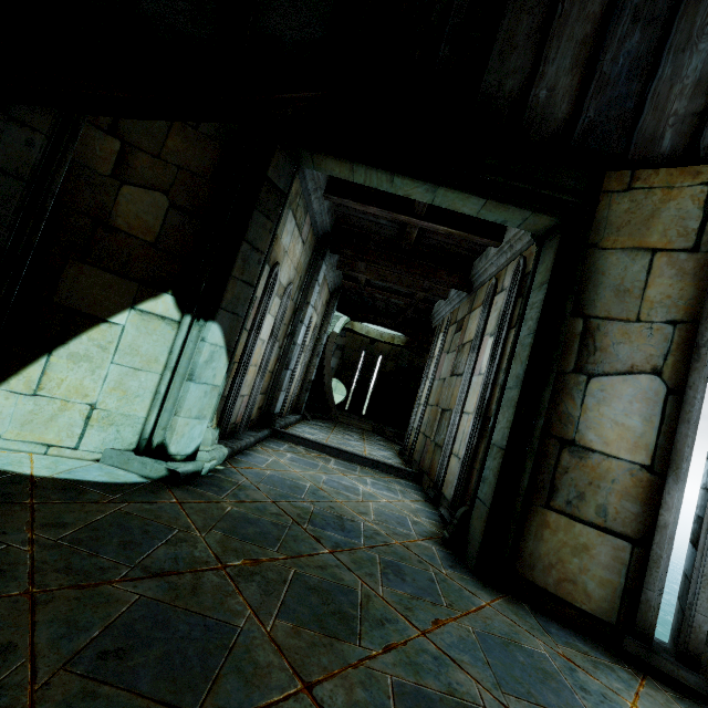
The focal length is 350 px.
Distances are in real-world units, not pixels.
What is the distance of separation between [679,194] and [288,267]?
4591 millimetres

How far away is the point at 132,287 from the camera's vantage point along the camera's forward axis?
3297 mm

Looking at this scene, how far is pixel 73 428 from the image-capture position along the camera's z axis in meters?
3.15

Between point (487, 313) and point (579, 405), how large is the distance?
260 centimetres

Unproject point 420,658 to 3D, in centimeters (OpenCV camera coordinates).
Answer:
(38, 171, 199)

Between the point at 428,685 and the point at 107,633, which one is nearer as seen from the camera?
the point at 107,633

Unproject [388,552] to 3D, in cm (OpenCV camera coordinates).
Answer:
(32, 182, 324)

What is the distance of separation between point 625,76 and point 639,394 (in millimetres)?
2482

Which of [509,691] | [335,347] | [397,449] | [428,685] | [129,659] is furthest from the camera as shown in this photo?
[335,347]

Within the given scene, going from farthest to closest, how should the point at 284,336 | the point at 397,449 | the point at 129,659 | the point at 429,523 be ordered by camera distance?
the point at 397,449
the point at 284,336
the point at 429,523
the point at 129,659

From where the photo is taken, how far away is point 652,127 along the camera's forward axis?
2977 mm

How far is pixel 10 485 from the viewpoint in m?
2.45

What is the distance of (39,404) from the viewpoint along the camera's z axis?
119 inches

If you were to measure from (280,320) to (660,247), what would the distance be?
4855 millimetres

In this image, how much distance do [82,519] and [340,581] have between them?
69.8 inches

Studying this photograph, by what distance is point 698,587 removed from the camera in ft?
8.34

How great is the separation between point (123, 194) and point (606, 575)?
526 centimetres

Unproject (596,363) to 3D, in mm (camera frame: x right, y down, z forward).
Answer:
(2212, 86, 3225)

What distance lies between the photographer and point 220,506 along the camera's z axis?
10.3 feet

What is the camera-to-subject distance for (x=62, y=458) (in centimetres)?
310

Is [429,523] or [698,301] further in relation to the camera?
[429,523]

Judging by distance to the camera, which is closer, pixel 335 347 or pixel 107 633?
pixel 107 633

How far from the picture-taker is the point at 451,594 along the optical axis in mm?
2824
